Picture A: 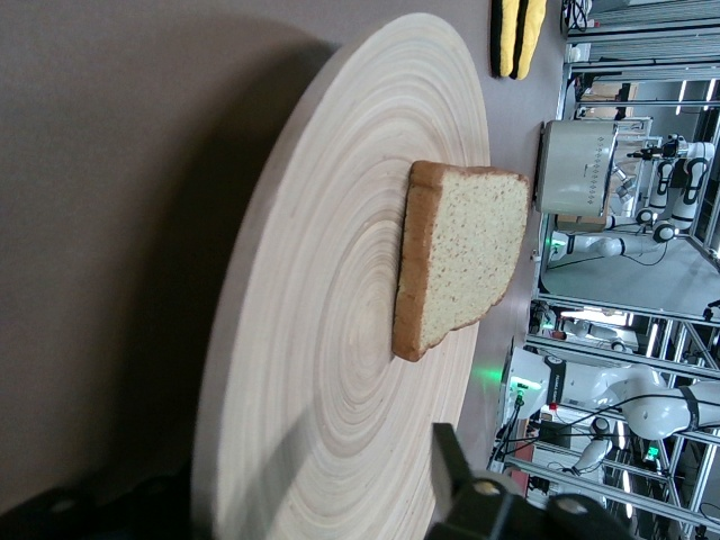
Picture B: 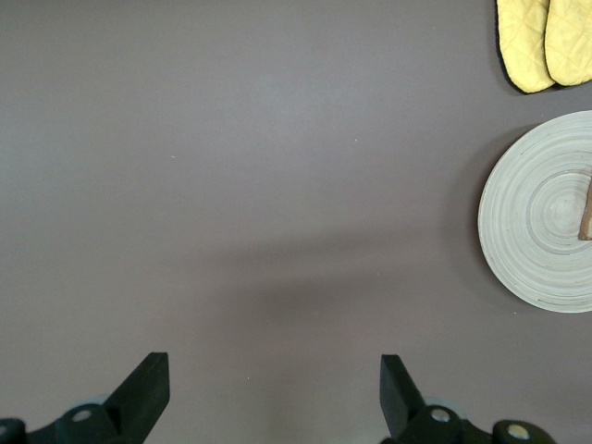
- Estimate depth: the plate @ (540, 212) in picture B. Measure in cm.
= 53.7
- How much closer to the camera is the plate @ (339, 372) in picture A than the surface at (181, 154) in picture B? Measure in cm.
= 34.2
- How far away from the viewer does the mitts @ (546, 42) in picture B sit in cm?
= 49.0
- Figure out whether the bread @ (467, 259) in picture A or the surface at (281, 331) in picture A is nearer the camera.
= surface at (281, 331) in picture A
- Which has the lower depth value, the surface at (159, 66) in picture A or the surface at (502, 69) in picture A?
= surface at (159, 66) in picture A
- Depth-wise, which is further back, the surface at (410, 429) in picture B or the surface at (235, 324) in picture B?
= surface at (235, 324) in picture B
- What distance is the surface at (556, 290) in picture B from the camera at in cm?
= 54.6
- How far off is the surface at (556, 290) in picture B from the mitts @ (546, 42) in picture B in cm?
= 36.2
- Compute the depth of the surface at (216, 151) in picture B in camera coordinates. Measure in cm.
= 54.2
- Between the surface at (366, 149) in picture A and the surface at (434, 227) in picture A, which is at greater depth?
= surface at (434, 227) in picture A
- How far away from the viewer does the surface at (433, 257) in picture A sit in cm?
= 24.5
